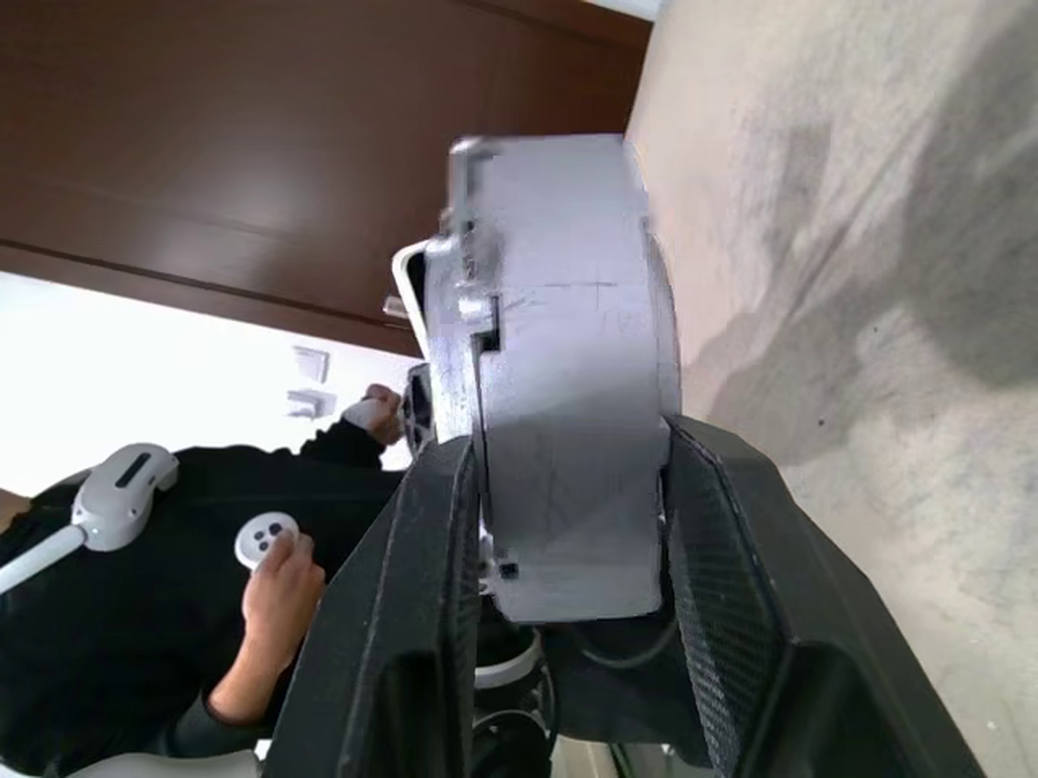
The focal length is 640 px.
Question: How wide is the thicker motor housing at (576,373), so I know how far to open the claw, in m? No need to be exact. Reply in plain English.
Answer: The estimated width of the thicker motor housing at (576,373) is 0.04 meters.

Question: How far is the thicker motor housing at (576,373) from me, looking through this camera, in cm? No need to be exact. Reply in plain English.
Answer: The distance between the lens and the thicker motor housing at (576,373) is 9 centimeters.

